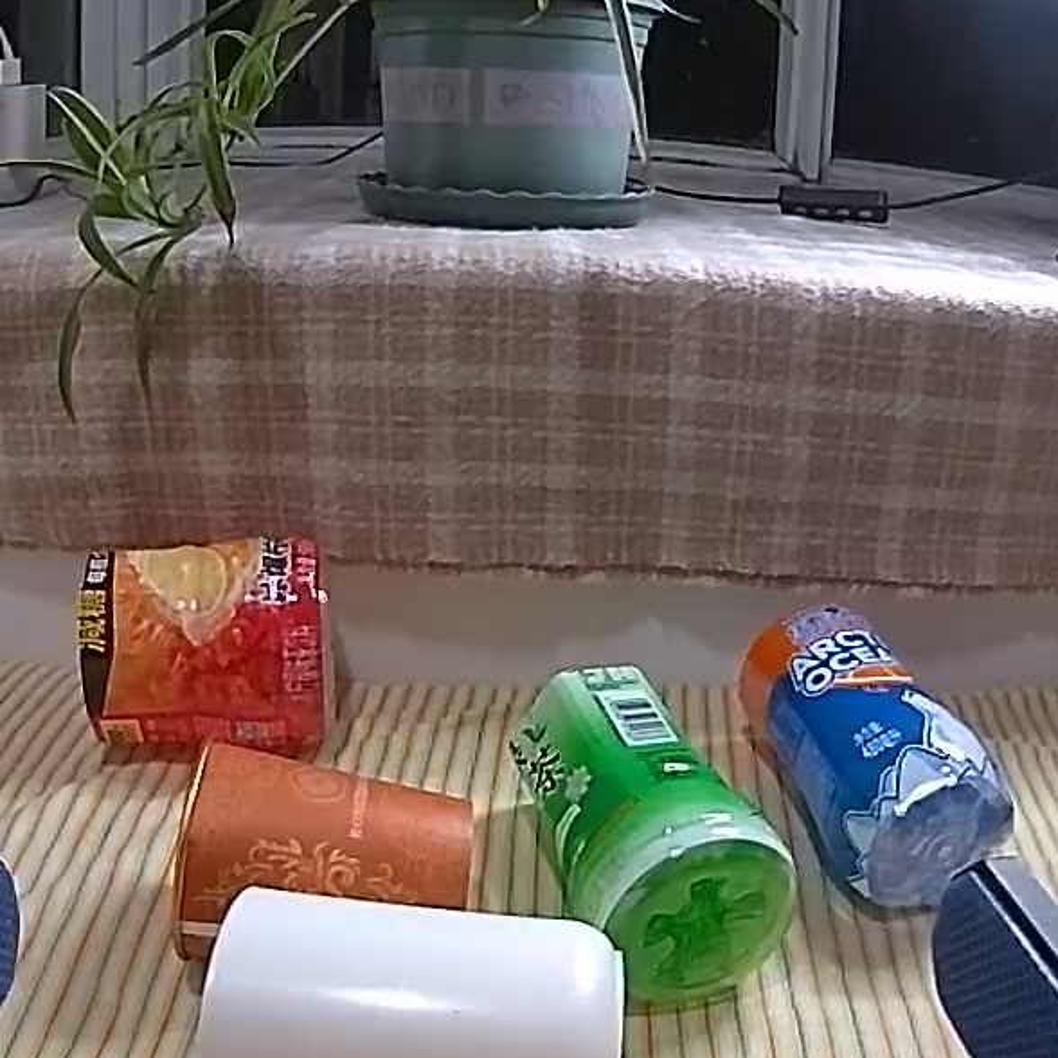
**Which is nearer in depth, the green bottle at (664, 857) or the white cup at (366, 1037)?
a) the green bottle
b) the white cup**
b) the white cup

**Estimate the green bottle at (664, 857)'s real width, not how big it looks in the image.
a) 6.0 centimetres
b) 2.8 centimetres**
a) 6.0 centimetres

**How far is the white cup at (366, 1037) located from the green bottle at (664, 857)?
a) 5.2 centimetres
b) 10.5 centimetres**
b) 10.5 centimetres

